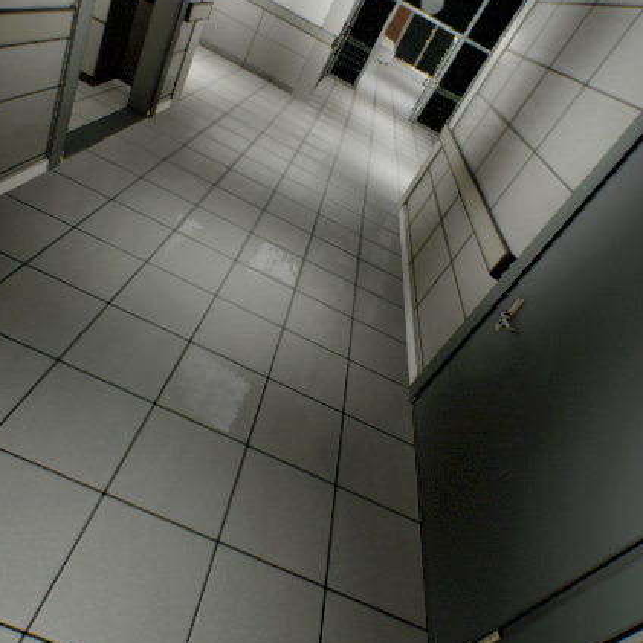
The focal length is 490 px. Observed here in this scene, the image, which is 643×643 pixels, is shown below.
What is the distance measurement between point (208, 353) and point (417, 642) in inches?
66.0

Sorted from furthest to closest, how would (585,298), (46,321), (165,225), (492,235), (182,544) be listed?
(165,225) > (492,235) > (46,321) > (585,298) > (182,544)

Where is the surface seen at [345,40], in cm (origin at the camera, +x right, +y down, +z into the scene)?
(53, -629, 1033)

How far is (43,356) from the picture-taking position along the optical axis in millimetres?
2296

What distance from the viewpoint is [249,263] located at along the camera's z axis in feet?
12.1

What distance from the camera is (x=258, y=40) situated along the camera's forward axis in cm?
762

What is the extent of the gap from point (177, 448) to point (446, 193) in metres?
3.57

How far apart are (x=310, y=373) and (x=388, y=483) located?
0.78 m

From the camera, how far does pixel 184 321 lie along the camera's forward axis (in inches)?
115

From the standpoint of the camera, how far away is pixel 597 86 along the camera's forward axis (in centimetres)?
289

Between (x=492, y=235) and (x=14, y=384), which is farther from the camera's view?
(x=492, y=235)

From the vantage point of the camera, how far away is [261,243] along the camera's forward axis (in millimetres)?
3984

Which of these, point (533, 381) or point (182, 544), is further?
point (533, 381)

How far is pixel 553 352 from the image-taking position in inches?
88.3

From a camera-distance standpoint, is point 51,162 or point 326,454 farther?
point 51,162

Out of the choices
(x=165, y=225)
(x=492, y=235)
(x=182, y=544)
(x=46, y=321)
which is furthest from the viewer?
(x=165, y=225)

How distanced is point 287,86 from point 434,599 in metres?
7.80

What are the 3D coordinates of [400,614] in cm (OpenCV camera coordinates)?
(34, 125, 227)

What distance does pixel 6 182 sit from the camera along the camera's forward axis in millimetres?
2917

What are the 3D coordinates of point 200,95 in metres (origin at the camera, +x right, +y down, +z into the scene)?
(-1.55, -2.91, 5.94)

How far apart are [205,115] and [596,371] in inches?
199

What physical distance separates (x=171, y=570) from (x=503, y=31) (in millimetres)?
11597

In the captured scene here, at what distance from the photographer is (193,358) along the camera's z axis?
8.99 ft
